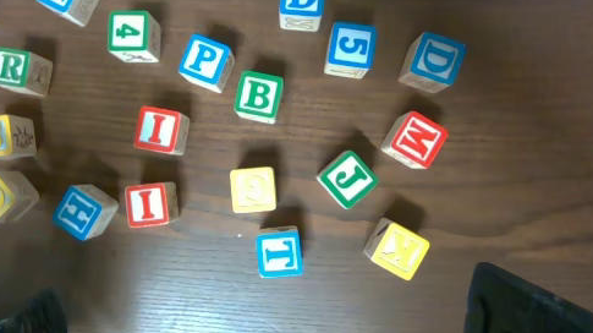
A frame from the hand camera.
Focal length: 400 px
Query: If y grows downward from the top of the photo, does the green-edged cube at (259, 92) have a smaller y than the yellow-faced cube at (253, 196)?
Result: yes
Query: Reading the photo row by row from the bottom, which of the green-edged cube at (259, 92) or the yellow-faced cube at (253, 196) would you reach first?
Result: the yellow-faced cube
